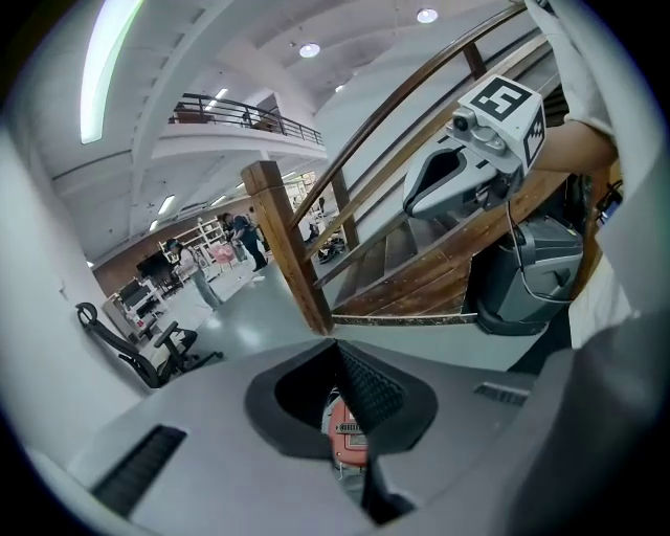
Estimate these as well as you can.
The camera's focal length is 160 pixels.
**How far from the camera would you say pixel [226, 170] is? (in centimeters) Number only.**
319.6

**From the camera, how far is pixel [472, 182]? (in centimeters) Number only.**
11.6

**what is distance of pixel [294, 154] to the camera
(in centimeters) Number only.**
391.7

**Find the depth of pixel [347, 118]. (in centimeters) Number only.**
145.4

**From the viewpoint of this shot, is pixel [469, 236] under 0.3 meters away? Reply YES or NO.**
NO.

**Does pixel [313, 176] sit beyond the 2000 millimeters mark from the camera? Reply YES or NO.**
YES.

